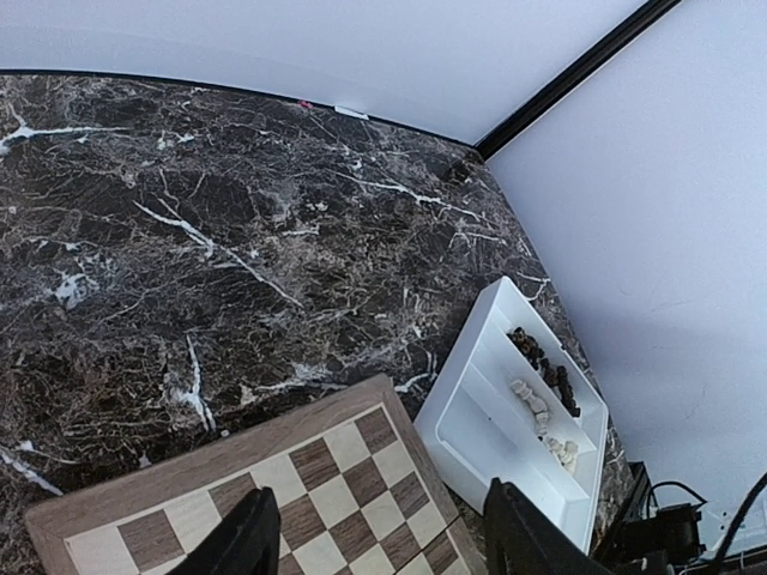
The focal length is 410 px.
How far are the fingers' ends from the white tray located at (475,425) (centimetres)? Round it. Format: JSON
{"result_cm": 34}

